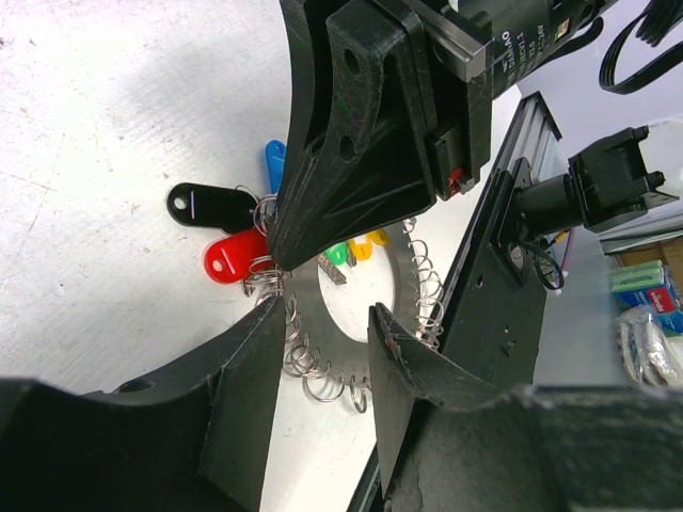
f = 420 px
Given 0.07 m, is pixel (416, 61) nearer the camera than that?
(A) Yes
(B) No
(B) No
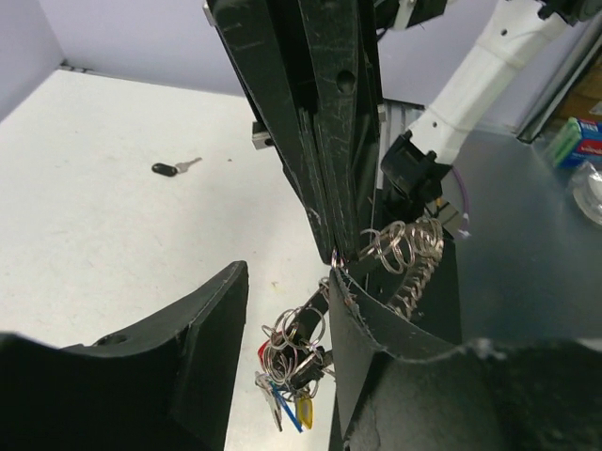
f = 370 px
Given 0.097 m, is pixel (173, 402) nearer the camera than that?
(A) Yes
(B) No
(A) Yes
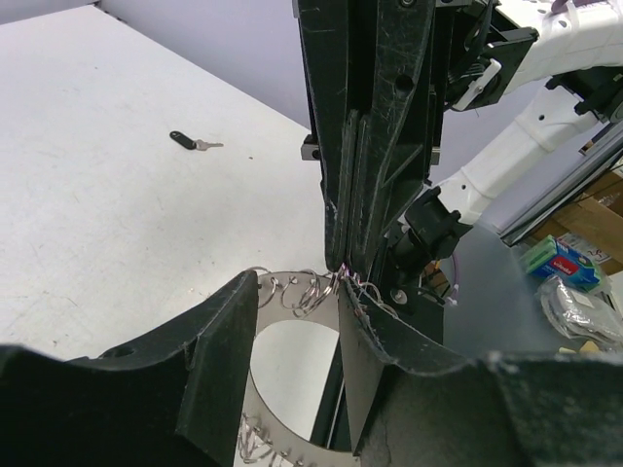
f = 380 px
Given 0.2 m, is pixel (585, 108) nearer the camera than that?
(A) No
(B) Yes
(A) No
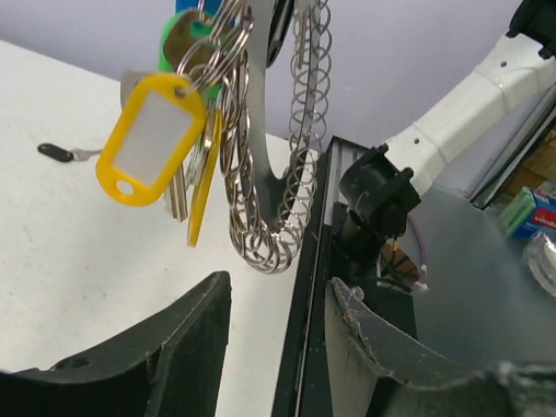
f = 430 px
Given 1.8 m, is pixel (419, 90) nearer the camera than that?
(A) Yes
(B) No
(A) Yes
